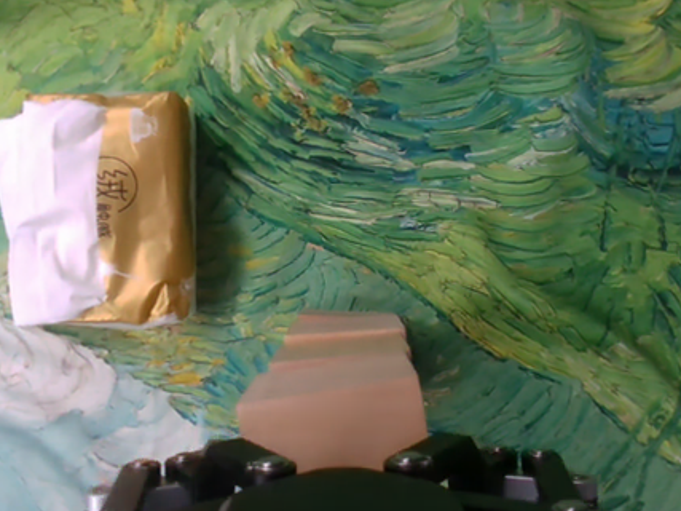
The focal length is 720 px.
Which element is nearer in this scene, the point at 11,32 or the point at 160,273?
the point at 160,273

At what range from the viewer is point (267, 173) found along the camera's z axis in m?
0.469

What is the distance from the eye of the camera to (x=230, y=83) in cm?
47.1

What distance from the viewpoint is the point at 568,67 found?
1.518 ft

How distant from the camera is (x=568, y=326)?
0.465 meters

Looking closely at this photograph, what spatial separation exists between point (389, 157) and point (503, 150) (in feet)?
0.243

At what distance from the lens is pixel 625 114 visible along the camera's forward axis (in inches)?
18.41

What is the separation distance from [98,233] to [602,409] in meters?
0.330

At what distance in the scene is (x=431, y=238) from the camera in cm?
46.8

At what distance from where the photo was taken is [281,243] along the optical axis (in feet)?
1.535

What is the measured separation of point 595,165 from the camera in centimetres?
46.8

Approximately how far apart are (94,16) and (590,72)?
32.5cm

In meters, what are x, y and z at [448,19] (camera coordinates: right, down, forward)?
(0.071, -0.154, 0.469)

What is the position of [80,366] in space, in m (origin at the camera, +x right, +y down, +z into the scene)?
(-0.167, 0.071, 0.468)

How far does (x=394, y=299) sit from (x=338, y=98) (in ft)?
0.447

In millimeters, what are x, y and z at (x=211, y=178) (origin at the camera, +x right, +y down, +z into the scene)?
(-84, -50, 469)

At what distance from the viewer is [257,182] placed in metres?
0.469

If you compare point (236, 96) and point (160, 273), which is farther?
point (236, 96)

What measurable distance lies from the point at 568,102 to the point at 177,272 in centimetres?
26.9

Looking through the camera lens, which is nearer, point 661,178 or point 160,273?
point 160,273

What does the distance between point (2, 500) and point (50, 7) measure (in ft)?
1.044
